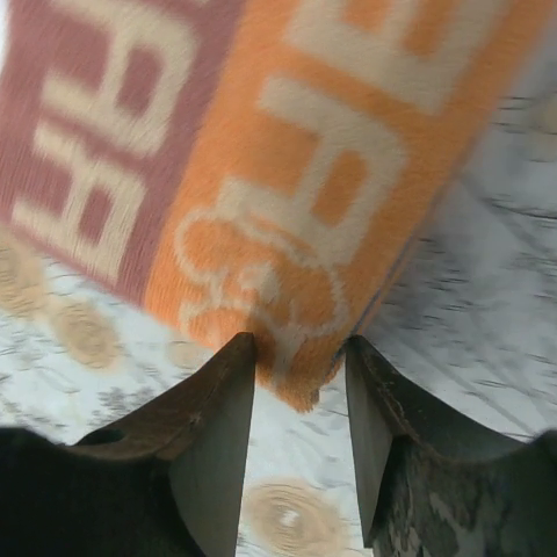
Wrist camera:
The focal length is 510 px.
**Question:** am I lined up on the towel @ <223, 139> to within 3 centimetres
Yes or no?
**Answer:** No.

**Question:** Report the distance the towel @ <223, 139> lies ahead of the fingertips along the gripper's heading. Round it.
**Answer:** Roughly 4 centimetres.

